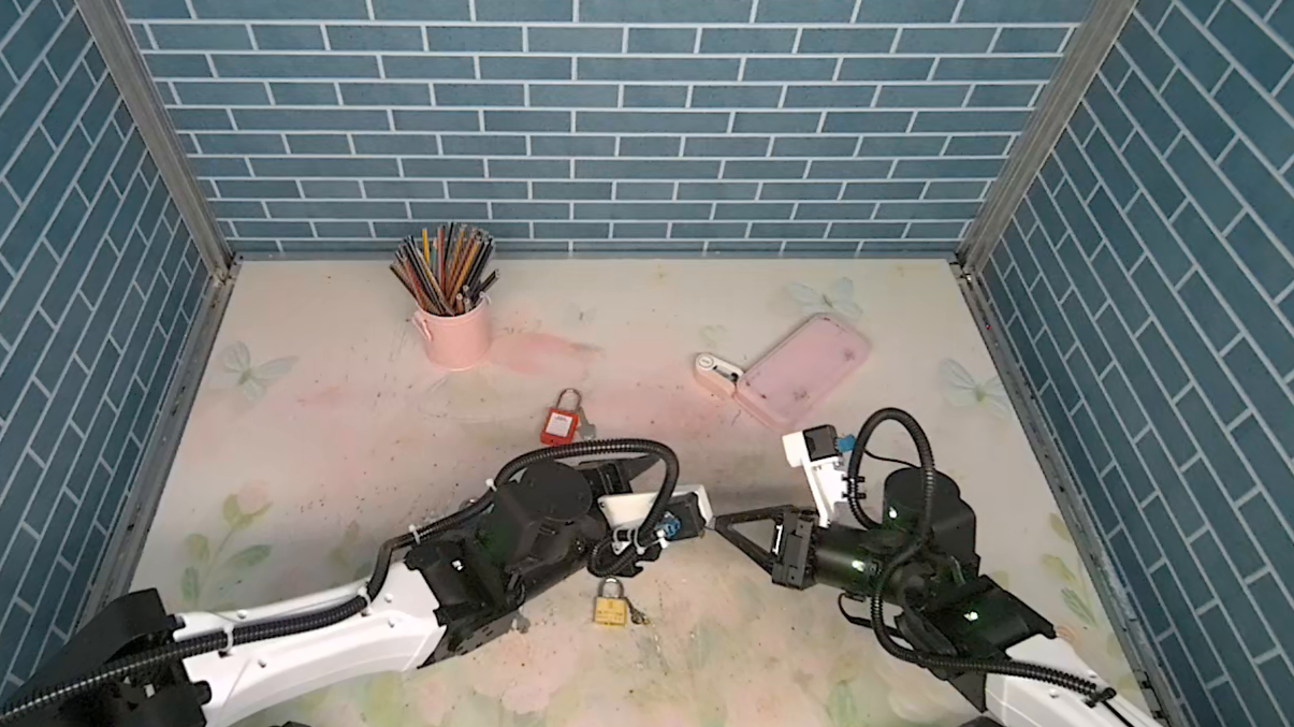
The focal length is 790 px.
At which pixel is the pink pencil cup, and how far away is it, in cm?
(454, 342), 104.3 cm
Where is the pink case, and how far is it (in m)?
(819, 352), 1.102 m
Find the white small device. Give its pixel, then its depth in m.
(704, 362), 1.080 m
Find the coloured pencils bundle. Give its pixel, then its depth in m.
(448, 269), 1.054 m
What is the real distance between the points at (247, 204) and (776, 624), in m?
0.938
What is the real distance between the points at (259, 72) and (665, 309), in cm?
64.3
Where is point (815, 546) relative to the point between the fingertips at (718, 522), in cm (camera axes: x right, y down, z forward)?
7.3, 0.3, -7.3
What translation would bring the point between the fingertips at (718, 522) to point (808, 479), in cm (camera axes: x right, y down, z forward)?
7.1, -5.3, -5.5
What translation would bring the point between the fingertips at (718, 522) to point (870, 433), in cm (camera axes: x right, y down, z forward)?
11.8, -9.9, -8.1
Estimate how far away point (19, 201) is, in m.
0.817
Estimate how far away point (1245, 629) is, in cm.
78.1
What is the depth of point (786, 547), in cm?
72.6
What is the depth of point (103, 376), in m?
0.969
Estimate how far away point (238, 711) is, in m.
0.470
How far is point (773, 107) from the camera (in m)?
1.065
